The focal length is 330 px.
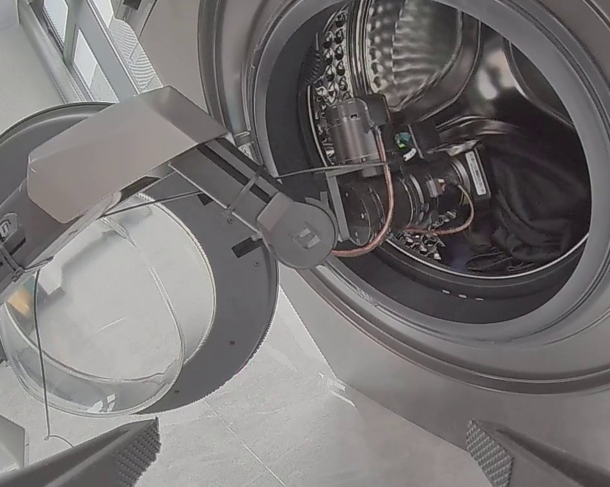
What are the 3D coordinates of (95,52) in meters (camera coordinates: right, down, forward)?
(-1.606, -1.487, 2.093)

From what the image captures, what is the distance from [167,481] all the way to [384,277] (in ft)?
2.261

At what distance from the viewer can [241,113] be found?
1.083 feet

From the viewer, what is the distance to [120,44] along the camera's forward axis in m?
1.990

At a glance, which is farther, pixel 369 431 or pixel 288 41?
pixel 369 431

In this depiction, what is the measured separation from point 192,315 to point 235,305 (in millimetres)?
64

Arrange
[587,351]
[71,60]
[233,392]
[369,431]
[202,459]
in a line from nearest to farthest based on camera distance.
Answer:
[587,351] → [369,431] → [202,459] → [233,392] → [71,60]

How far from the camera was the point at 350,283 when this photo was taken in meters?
0.390

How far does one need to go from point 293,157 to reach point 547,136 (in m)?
0.289

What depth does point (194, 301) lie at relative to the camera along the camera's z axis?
1.245 feet

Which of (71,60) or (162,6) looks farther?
(71,60)

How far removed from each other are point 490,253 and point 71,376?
57.8 centimetres

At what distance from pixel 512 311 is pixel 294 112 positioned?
28.6 cm

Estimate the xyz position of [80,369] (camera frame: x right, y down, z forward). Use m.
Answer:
(-0.326, 0.182, 0.406)

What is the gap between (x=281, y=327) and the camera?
920 mm

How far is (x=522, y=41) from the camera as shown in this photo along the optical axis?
0.124 metres

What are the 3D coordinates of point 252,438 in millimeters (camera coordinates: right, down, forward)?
(-113, 421, 644)

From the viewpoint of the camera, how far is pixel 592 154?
0.428 feet

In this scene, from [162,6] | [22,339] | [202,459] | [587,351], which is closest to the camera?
[587,351]

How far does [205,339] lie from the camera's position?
16.84 inches

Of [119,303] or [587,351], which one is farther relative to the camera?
[119,303]

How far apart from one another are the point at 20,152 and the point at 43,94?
401.5 centimetres

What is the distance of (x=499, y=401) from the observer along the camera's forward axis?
0.983 ft
